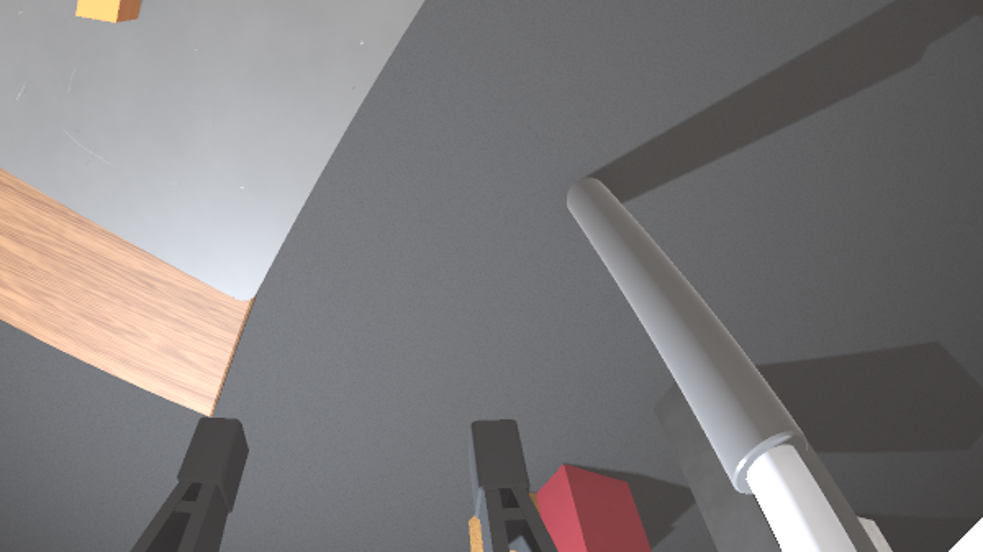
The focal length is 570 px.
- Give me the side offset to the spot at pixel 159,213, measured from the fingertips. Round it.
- 0.16 m left
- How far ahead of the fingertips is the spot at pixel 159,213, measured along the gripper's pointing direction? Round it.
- 0.27 m
